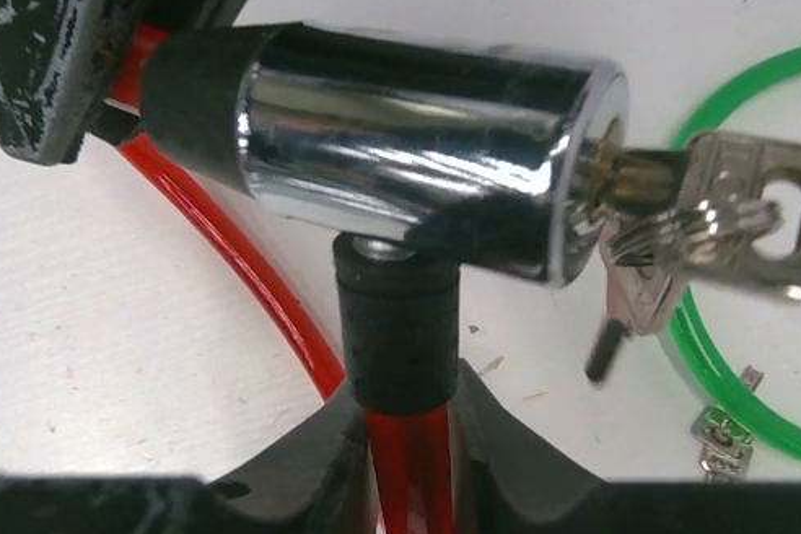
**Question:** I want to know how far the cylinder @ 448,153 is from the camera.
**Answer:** around 6.5 cm

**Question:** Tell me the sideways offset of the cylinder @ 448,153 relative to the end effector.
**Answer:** 0.4 cm right

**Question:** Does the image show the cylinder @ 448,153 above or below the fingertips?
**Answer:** above

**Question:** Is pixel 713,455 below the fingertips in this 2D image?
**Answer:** yes

